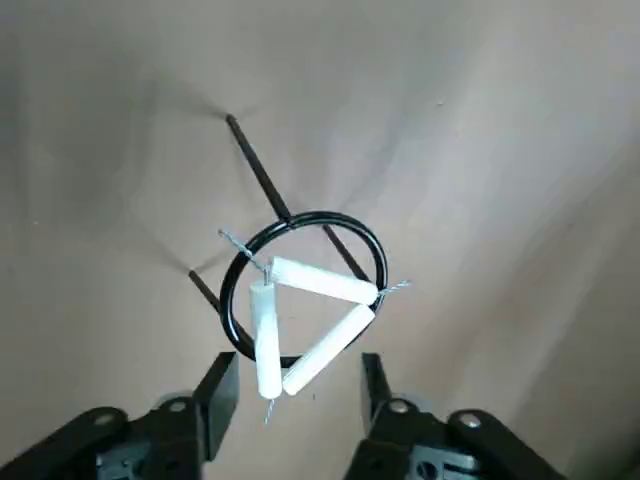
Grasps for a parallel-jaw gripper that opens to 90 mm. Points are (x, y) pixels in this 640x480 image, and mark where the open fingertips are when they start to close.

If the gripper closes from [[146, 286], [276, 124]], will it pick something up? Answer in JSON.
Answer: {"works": false, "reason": "misses"}

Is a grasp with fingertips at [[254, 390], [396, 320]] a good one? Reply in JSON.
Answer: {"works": false, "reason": "slips"}

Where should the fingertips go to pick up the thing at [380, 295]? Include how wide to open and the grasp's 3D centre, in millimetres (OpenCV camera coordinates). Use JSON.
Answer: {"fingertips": [[245, 204], [305, 347]], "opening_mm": 90, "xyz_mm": [-21, 19, 189]}

